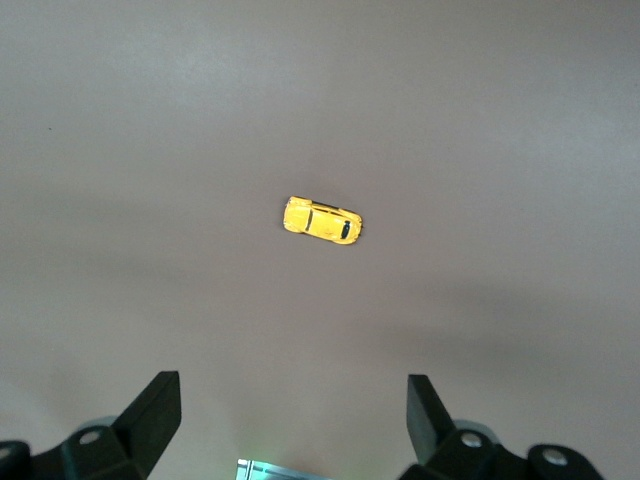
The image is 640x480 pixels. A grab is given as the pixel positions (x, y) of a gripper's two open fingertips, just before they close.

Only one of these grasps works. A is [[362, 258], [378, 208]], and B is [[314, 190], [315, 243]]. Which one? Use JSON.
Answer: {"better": "B", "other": "misses"}

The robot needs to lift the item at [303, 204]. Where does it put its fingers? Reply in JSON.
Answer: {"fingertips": [[317, 240], [329, 198]]}

